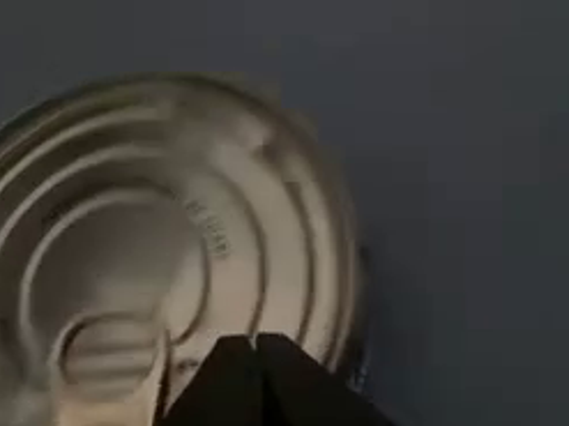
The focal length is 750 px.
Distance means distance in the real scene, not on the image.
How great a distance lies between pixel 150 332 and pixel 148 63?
0.090 metres

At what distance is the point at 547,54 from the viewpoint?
16.5 centimetres

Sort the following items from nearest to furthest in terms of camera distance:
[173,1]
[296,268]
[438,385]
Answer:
[296,268] < [438,385] < [173,1]

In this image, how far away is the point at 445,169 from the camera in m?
0.158

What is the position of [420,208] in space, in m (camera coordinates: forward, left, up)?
(0.155, -0.026, 0.001)

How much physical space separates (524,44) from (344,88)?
0.038 meters

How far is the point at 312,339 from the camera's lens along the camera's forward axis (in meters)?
0.112

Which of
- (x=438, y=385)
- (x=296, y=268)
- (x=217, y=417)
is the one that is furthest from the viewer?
(x=438, y=385)

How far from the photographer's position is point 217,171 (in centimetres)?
12.7

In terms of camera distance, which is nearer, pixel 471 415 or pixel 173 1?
pixel 471 415

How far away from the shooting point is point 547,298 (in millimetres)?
143

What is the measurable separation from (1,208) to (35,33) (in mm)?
88

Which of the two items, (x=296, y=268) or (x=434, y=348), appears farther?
(x=434, y=348)

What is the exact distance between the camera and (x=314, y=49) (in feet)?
0.584

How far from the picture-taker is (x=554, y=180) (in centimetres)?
15.2

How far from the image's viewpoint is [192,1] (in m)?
0.193

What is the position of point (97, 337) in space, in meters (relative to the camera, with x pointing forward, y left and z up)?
(0.120, 0.031, -0.020)

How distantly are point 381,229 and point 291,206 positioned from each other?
3.8 cm

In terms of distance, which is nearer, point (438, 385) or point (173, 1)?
point (438, 385)

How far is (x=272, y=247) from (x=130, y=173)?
30 mm

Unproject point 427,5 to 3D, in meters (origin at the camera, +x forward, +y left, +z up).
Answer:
(0.177, -0.031, 0.047)

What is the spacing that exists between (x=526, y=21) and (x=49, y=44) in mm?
118

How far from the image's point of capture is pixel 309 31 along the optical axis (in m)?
0.181
